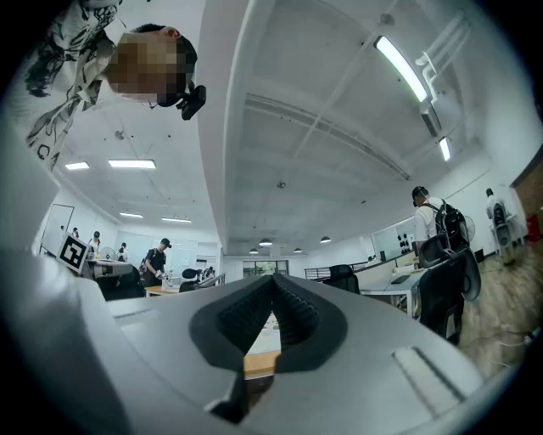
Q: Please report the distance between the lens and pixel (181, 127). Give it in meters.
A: 2.08 metres
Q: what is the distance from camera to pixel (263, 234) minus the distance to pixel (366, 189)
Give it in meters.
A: 3.04 metres
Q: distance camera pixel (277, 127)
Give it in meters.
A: 2.24 metres
